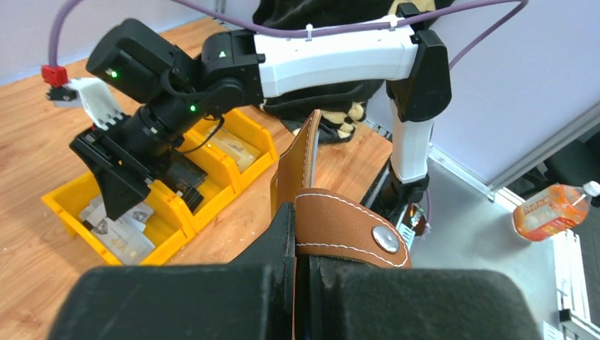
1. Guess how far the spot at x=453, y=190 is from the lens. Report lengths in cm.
84.2cm.
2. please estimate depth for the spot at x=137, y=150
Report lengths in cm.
36.5cm.
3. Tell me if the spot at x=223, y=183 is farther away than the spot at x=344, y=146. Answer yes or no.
No.
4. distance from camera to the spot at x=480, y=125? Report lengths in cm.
82.1cm.
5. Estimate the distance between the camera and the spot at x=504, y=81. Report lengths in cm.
72.8cm.
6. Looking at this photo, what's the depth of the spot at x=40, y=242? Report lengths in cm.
45.8cm.
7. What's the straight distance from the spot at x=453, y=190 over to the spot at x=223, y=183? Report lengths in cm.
62.1cm.
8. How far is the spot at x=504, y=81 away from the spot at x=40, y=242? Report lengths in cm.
97.7cm.
